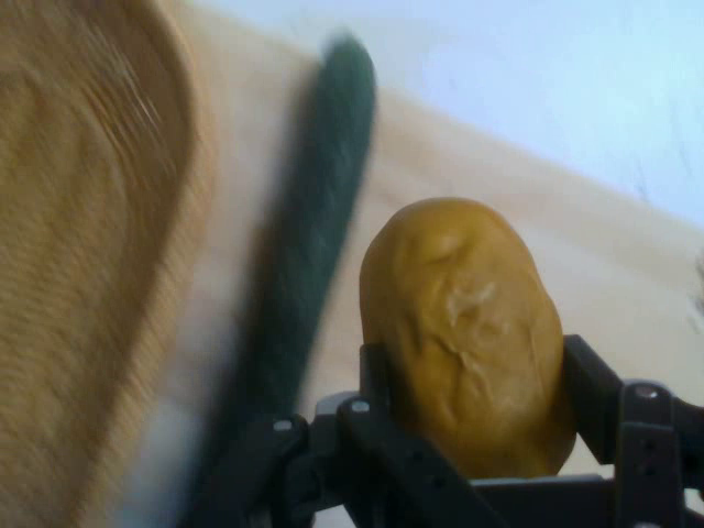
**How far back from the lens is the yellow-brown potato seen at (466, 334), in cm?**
15.3 centimeters

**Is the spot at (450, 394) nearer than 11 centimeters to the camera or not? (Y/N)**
N

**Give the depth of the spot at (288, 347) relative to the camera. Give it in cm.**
30.9 centimeters

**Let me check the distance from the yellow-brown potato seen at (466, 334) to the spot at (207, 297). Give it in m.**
0.195 meters

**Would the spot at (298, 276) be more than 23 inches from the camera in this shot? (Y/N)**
N

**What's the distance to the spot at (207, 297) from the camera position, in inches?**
12.7 inches

